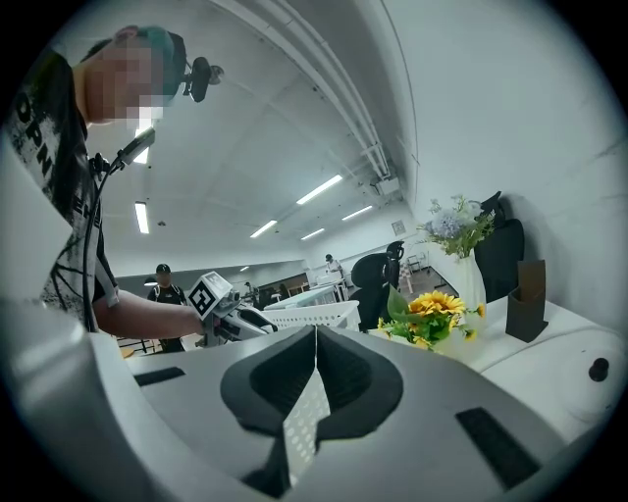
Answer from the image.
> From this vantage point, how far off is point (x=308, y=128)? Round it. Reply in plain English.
8 feet or so.
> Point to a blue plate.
I can't see the blue plate here.
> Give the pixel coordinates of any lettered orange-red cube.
I don't see any lettered orange-red cube in this image.
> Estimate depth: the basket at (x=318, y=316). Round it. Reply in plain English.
Close to 1 foot.
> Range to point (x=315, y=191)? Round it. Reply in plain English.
Somewhere near 10 feet.
